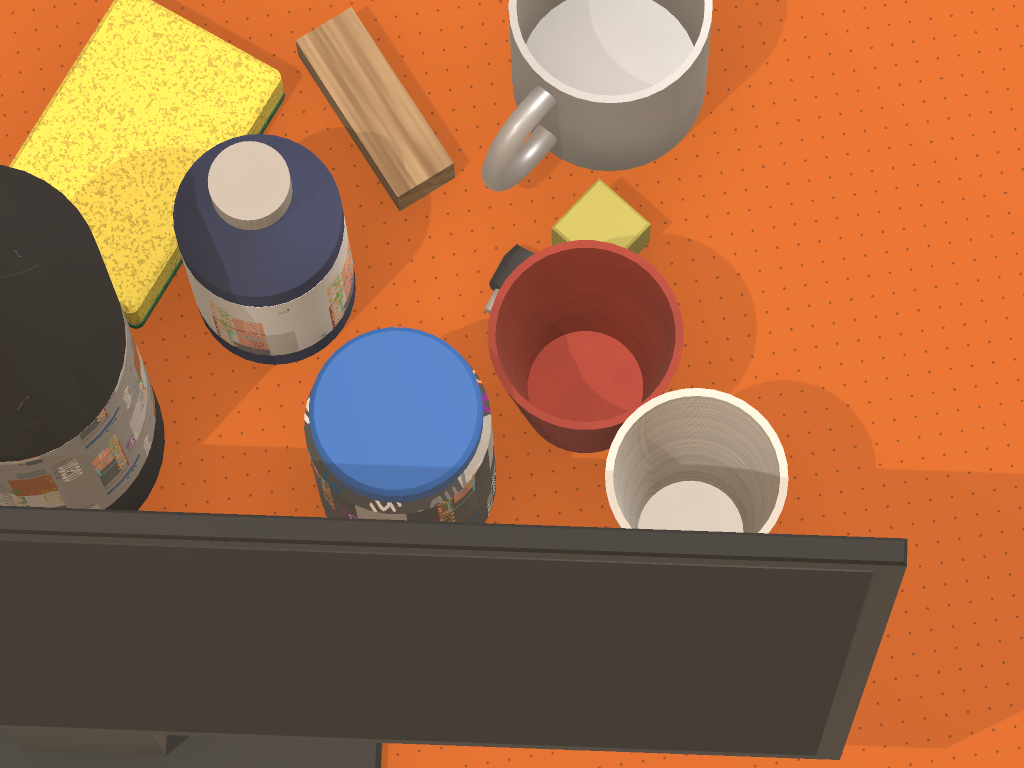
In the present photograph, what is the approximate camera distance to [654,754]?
5.686 ft

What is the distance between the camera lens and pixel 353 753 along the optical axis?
172.5 centimetres

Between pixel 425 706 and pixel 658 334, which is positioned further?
pixel 658 334

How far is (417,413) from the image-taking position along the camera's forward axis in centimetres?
164.0

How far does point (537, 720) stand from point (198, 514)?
29.8 cm

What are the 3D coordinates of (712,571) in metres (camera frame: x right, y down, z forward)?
(0.058, 0.054, 1.292)

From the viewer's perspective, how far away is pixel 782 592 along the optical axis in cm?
131.8

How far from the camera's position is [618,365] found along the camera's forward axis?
176.6 cm

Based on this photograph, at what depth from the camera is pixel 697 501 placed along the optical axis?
5.750ft

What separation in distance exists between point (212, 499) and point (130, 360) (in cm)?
14.1

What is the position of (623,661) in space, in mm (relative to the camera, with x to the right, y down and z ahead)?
(36, 89, 1436)

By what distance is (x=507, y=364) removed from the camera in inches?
67.32

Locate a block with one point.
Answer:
(375, 109)

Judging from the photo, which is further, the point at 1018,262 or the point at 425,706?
the point at 1018,262

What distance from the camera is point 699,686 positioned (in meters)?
1.475

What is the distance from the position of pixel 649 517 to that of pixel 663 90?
170 millimetres

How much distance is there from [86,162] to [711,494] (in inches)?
10.91

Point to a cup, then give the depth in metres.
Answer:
(697, 466), 1.738 metres

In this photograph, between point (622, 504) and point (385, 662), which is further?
point (622, 504)
